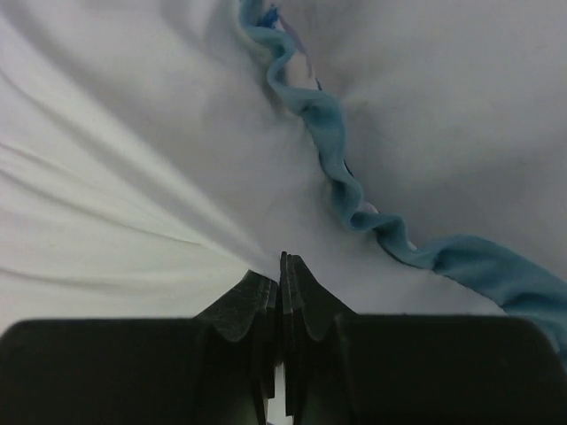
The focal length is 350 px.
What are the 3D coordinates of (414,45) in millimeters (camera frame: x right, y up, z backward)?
(101, 126, -262)

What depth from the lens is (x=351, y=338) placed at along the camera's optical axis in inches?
1.29

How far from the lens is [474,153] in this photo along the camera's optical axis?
0.263 meters

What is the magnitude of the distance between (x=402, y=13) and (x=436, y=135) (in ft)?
0.313

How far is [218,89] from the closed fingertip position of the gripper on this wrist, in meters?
0.124

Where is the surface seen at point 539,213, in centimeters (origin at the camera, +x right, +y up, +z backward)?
(19.4, -0.2, -25.9)

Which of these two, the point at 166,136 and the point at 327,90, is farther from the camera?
the point at 327,90

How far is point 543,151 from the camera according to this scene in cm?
25.0

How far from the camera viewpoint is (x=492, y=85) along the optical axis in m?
0.252

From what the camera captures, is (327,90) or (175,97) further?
(327,90)

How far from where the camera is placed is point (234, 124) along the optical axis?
22.6 centimetres

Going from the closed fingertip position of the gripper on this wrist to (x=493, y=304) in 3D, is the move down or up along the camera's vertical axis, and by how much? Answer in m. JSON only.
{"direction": "down", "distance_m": 0.052}

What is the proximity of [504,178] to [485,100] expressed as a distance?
0.197ft

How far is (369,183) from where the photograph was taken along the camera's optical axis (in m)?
0.290

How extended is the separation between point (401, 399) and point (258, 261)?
101 mm

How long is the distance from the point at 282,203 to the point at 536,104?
0.196m

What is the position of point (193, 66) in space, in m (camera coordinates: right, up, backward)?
(-0.055, 0.090, -0.217)

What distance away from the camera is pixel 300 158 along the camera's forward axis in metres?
0.239

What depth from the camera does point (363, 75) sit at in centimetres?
27.7

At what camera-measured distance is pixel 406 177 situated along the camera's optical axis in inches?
11.07

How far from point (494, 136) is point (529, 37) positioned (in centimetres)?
6.9

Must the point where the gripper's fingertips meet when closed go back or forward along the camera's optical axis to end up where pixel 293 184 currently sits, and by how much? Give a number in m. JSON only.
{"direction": "forward", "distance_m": 0.087}

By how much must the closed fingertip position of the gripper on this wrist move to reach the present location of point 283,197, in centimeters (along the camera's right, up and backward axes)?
(0.4, 2.8, -8.4)

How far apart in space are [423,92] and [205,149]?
0.564ft
